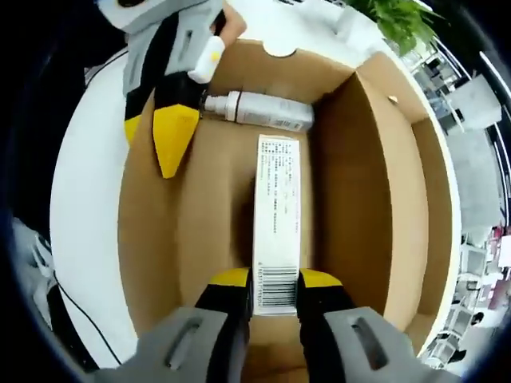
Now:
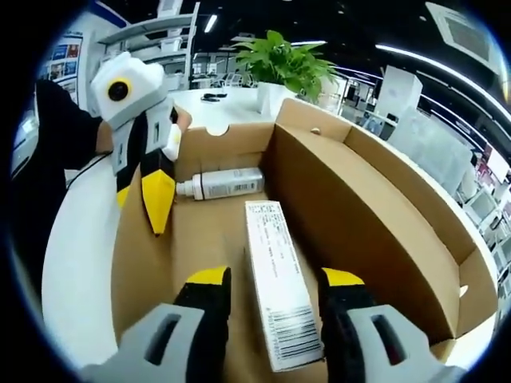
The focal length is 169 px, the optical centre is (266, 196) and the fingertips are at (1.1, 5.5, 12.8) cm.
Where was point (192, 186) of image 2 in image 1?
[225, 103]
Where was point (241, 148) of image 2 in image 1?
[301, 80]
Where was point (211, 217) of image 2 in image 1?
[237, 147]
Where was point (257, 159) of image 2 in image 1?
[315, 98]
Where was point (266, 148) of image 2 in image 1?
[332, 91]
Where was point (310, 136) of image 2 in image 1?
[384, 101]
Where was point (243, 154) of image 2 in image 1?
[301, 87]
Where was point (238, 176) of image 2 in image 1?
[284, 109]
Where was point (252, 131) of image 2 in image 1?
[323, 68]
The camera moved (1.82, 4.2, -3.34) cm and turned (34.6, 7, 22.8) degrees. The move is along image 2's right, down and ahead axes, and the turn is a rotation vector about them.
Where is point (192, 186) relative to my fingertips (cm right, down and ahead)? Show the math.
In image 1: (225, 103)
Lens distortion: too large to triangulate
Depth ≈ 19.4 cm
Right of the camera ≈ -9.3 cm
Down from the camera ≈ -1.2 cm
Offset = (right, down, depth) − fingertips = (-9.3, -1.2, 19.4) − (1.1, 5.5, 12.8) = (-10.4, -6.7, 6.6) cm
Would the fingertips close on that exact spot? no
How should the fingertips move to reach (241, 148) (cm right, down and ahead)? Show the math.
In image 1: (301, 80)
Lens distortion: too large to triangulate
Depth ≈ 20.9 cm
Right of the camera ≈ -3.2 cm
Down from the camera ≈ -6.2 cm
Offset = (right, down, depth) − fingertips = (-3.2, -6.2, 20.9) − (1.1, 5.5, 12.8) = (-4.3, -11.7, 8.1) cm
Would the fingertips close on that exact spot? no
